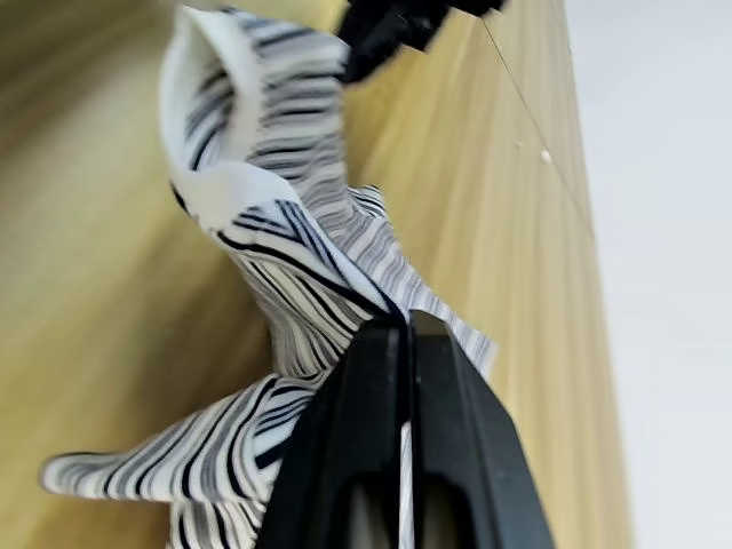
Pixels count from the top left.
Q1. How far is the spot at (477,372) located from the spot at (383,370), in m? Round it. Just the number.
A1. 0.02

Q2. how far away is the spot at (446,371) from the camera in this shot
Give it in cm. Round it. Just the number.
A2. 7

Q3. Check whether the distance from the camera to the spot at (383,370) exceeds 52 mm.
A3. Yes.

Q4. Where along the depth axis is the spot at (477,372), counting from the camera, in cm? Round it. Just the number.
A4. 7

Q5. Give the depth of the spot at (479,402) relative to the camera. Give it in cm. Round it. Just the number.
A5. 6

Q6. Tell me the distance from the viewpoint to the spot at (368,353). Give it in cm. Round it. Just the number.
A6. 7

